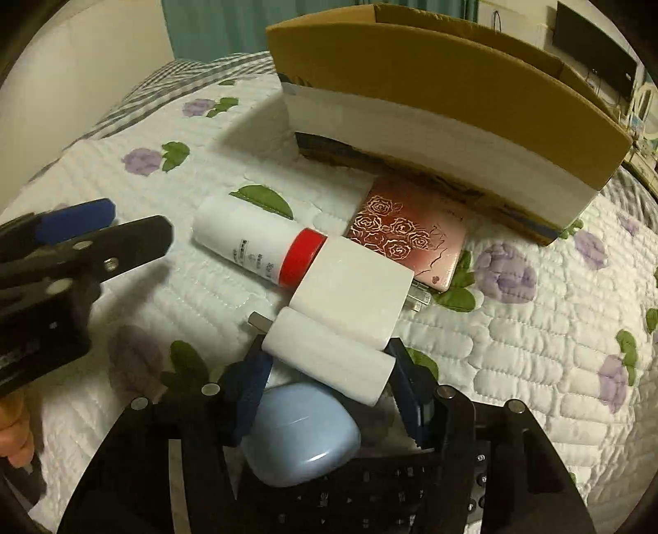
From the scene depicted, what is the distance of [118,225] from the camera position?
7.1 centimetres

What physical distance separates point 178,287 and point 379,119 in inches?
5.99

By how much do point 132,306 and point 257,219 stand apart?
97mm

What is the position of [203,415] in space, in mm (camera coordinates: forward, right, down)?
(62, -38, 42)

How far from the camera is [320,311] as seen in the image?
0.375ft

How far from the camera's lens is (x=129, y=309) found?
4.71 inches

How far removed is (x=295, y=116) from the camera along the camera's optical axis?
15.0 cm

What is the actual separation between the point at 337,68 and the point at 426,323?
146 millimetres

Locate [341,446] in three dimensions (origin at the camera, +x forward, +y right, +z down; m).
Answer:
(0.081, 0.005, 0.065)

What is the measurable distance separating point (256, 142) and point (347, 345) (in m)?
0.188

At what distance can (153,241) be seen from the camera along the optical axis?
88 mm

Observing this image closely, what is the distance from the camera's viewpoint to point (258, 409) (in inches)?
3.54

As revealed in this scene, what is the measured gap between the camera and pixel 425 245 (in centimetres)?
14.4

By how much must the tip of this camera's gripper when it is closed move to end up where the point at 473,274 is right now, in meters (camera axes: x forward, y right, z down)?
(0.006, 0.087, -0.038)

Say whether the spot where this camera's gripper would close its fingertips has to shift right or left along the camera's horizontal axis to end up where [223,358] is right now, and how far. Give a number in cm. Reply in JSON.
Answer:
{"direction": "left", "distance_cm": 5.5}

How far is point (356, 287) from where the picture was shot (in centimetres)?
12.0

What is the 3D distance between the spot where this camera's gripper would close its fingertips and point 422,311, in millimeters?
53

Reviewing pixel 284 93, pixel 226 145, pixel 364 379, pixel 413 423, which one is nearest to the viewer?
pixel 413 423

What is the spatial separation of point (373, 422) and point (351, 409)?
1.3 centimetres

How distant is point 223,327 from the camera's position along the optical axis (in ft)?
0.412

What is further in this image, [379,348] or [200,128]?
[200,128]

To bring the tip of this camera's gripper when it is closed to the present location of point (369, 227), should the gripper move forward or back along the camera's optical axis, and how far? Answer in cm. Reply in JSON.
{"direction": "forward", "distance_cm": 2.2}

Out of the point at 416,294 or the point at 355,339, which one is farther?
the point at 416,294

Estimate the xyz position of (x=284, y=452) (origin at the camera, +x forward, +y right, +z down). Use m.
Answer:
(0.077, -0.016, 0.065)

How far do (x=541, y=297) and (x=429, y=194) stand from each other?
101 millimetres

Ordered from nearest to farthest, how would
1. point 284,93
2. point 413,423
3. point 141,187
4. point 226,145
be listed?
point 413,423
point 284,93
point 141,187
point 226,145

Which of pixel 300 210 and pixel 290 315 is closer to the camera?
pixel 290 315
